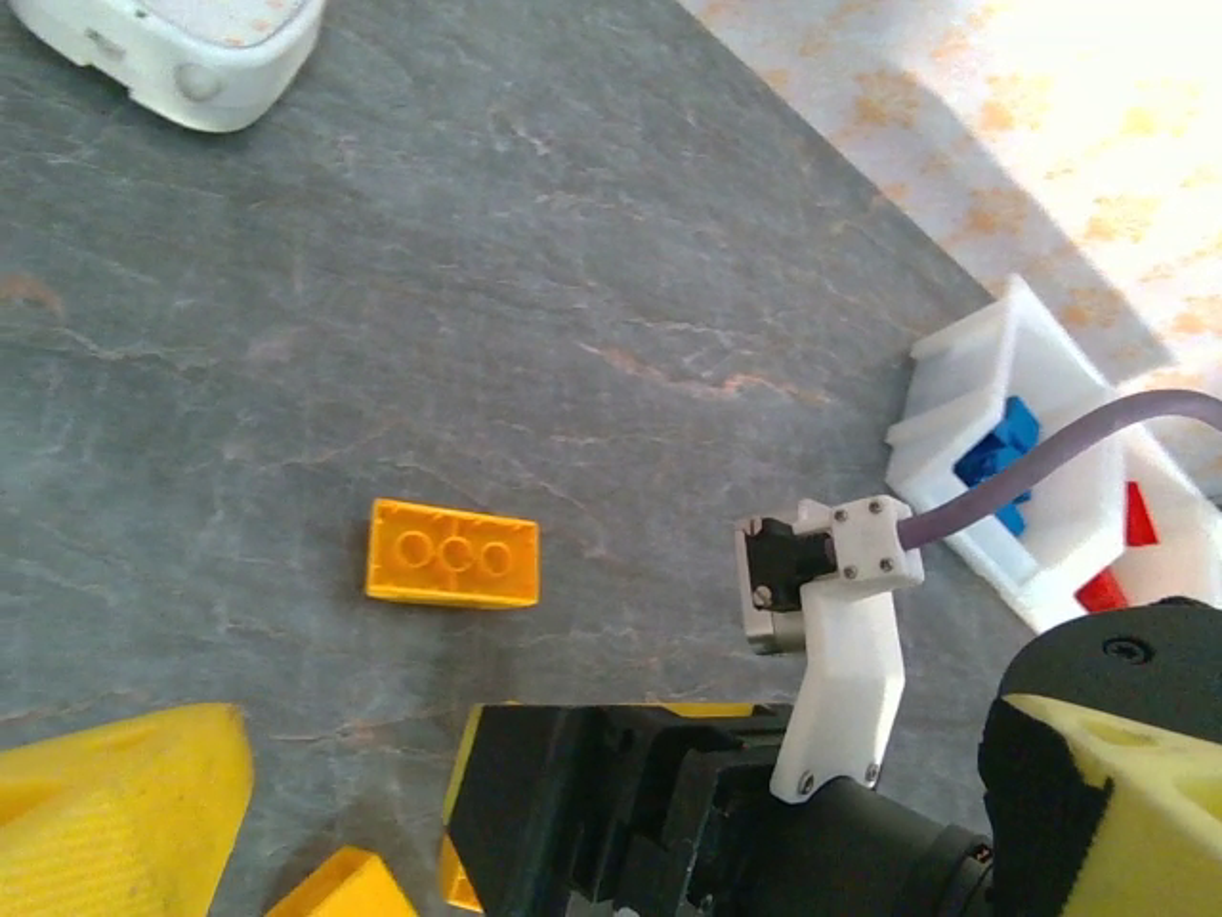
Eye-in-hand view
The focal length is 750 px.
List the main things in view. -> Toy bricks, white bins, robot gripper parts, a cable, a patterned cloth
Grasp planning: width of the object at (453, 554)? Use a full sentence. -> Measured across, the object at (453, 554) comes to 1.4 in.
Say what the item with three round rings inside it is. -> It is a plastic toy brick lying with its underside facing up.
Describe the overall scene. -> A robot's gripper and another robotic device are seen over a dark grey, stone-patterned surface with toy bricks on it. White bins holding coloured pieces stand on the right, and a pale cloth with an orange pattern is in the top right corner.
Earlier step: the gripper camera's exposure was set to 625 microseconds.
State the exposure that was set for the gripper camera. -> 625 microseconds
